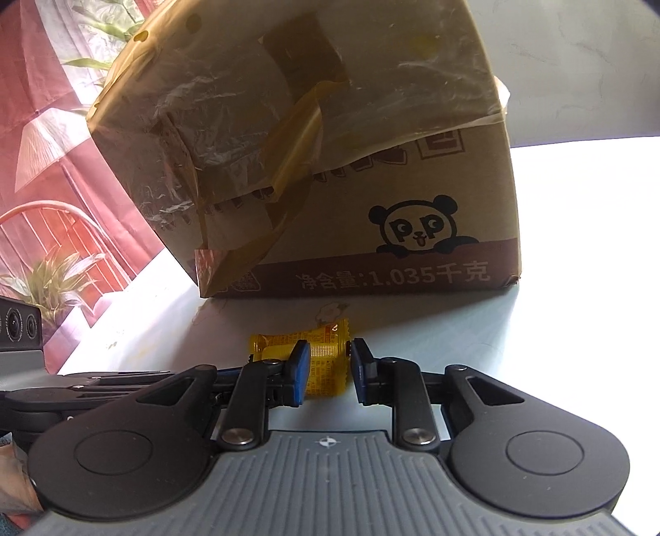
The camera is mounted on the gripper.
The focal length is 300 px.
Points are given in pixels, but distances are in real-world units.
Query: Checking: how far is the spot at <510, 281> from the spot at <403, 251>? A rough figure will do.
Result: About 6 centimeters.
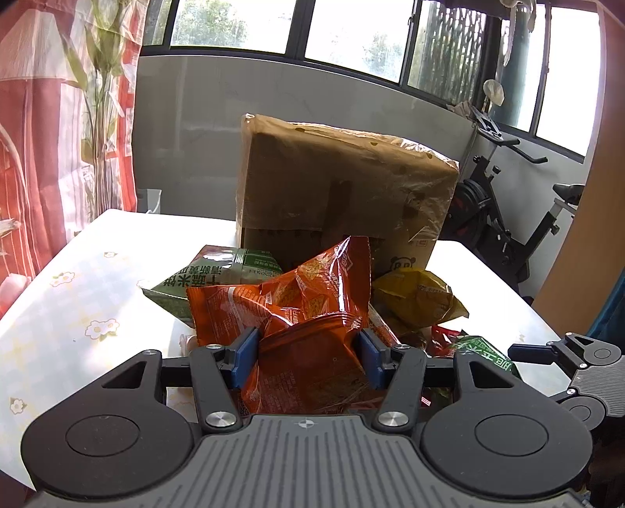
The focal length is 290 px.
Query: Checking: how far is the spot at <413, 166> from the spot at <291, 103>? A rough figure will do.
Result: About 130 centimeters.
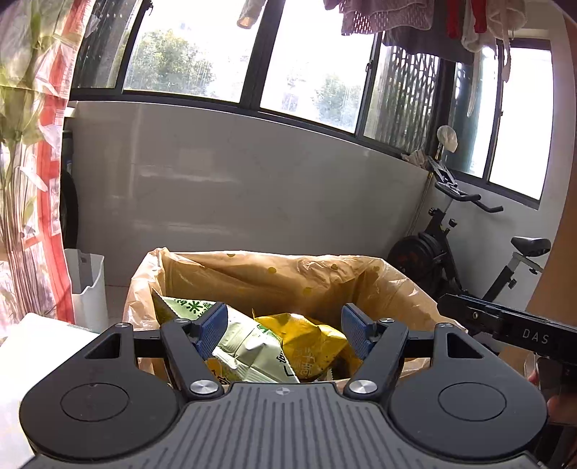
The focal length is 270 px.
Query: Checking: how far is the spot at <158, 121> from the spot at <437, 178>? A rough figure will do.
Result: About 151 centimeters.
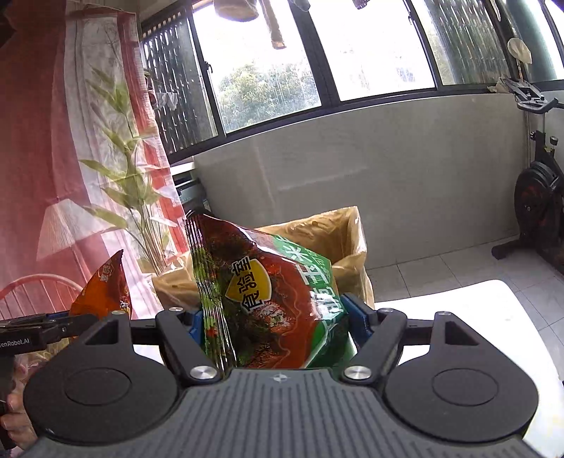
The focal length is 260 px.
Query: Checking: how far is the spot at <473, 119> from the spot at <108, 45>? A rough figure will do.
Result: About 188 centimeters.
